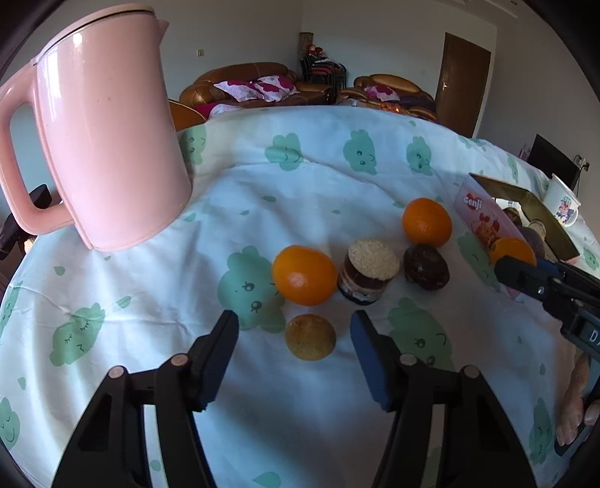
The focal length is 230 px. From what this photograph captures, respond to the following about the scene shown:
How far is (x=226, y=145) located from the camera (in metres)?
0.24

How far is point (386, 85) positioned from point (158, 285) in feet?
13.50

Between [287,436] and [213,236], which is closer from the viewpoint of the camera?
[287,436]

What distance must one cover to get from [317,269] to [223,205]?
0.394ft

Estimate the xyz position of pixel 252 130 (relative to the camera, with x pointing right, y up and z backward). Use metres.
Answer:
(-0.048, 0.149, -0.238)

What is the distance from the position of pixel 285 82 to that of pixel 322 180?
10.057ft

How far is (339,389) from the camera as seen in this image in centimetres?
10.8

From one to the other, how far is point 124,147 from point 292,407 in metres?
0.21

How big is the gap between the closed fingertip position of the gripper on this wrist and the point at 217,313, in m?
0.05

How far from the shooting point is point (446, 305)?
14.0 cm

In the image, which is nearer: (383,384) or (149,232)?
(383,384)

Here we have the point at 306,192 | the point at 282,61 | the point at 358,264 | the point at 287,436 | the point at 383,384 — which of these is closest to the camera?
the point at 383,384

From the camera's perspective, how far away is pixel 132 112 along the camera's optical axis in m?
0.12

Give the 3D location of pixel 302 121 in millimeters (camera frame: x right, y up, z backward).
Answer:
(12, 166, -246)

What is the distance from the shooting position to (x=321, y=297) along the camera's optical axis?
0.13 m

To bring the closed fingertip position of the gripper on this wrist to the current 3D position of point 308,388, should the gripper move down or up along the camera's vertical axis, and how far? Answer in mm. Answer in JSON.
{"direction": "down", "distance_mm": 35}

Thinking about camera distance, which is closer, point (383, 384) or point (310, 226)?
point (383, 384)

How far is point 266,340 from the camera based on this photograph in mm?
126

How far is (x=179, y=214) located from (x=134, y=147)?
0.08 meters

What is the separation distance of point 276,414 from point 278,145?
258 millimetres

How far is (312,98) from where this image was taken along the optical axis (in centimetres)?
240.8

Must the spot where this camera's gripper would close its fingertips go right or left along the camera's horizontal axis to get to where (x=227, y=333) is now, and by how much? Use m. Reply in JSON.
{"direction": "left", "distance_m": 0.029}

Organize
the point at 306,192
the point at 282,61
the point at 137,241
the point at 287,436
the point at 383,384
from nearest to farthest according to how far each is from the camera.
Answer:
1. the point at 383,384
2. the point at 287,436
3. the point at 137,241
4. the point at 306,192
5. the point at 282,61

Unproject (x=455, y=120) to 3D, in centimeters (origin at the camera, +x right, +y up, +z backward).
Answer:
(297.8, 250.4, -287.1)

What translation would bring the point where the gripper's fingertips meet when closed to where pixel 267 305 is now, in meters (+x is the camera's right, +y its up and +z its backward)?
(-0.016, 0.005, -0.010)

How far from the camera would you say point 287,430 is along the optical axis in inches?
3.61

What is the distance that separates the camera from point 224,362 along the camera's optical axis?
0.09m
